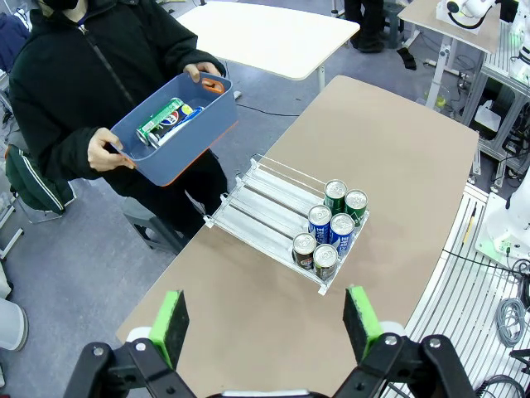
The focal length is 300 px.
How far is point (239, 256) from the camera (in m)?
0.770
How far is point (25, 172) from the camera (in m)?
1.576
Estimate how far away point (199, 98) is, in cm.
75.4
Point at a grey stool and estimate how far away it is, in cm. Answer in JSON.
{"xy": [141, 217], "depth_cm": 146.8}
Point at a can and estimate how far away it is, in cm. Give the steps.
Position in the image: (341, 228)
Edges: (329, 234), (352, 236)
Apparent span = sqrt((352 - 329)^2 + (236 - 234)^2) = 23 px
Physical span ≈ 4.8 cm
Depth = focal length * physical span / apparent span = 300 * 4.8 / 23 = 62.6 cm
